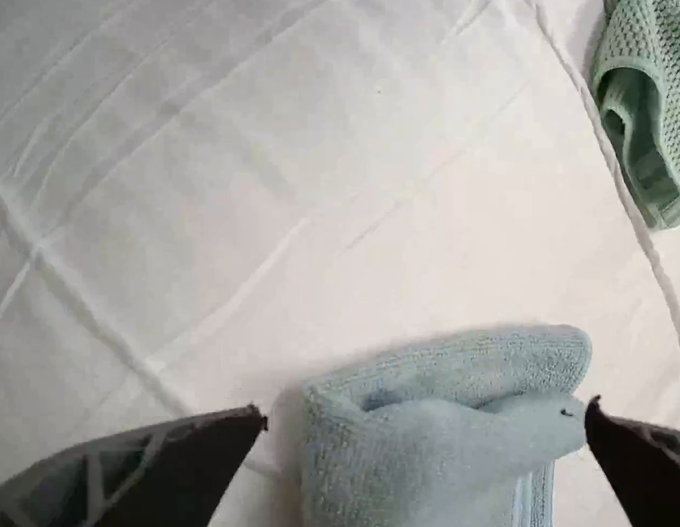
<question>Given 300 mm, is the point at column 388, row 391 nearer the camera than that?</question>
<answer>Yes.</answer>
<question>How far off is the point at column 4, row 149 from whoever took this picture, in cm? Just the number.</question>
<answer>19.6</answer>
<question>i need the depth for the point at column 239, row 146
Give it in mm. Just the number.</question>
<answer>183</answer>
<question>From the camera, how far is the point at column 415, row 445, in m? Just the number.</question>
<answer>0.155</answer>
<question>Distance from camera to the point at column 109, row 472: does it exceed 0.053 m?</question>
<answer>Yes.</answer>
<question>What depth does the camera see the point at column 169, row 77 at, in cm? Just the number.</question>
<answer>19.5</answer>
